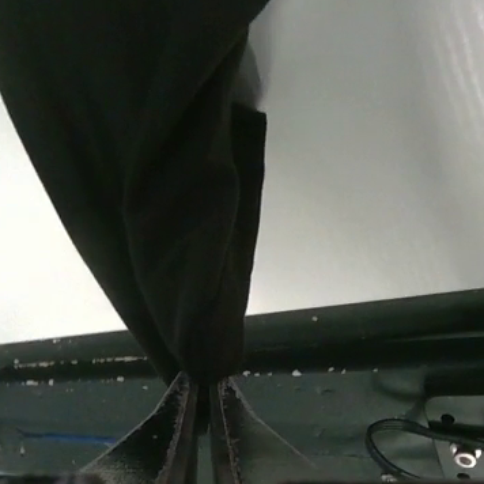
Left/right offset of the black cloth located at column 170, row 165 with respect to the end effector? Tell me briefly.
1.0 centimeters left to line up with the black cloth.
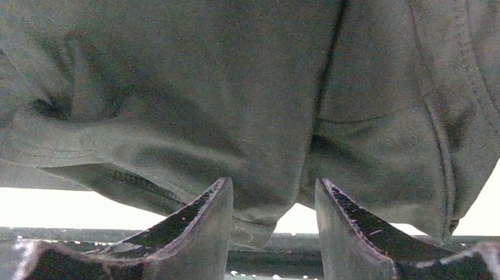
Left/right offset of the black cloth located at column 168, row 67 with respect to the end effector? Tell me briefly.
4.7 centimeters left to line up with the black cloth.
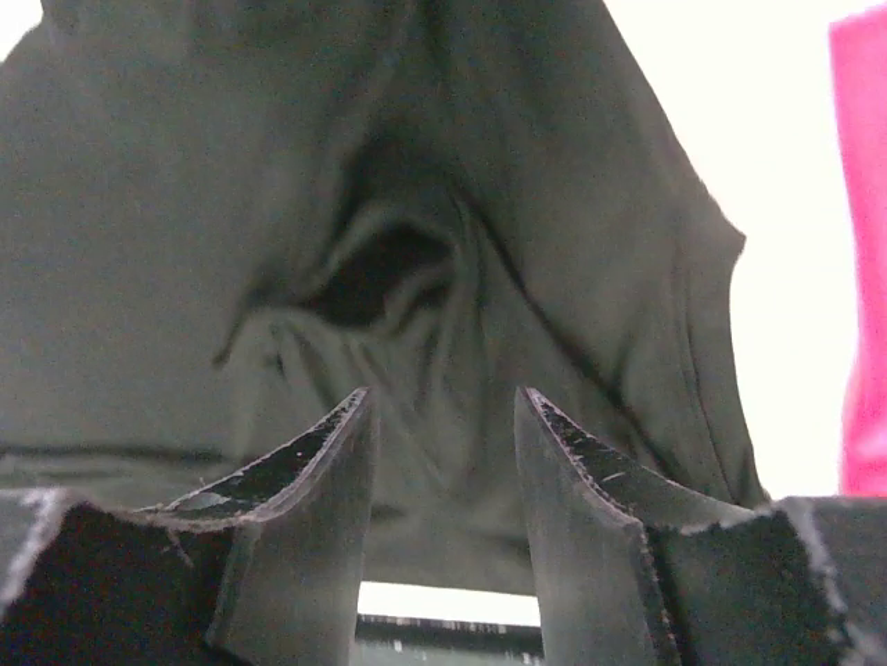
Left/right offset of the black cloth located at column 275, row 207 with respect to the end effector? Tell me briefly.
7.5 centimeters left to line up with the black cloth.
